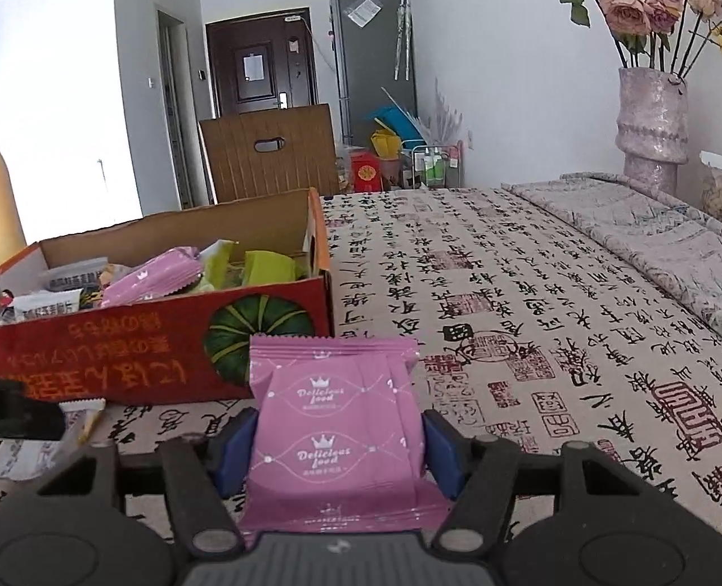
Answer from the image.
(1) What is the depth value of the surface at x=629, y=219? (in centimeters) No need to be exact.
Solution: 50 cm
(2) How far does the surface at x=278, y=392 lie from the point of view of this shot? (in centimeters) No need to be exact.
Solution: 14 cm
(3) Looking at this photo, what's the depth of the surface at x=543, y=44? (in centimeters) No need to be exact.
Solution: 101 cm
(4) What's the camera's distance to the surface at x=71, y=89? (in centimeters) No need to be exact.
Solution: 211 cm
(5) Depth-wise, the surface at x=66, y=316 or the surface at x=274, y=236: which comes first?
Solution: the surface at x=66, y=316
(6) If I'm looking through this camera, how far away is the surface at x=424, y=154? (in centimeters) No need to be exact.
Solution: 192 cm
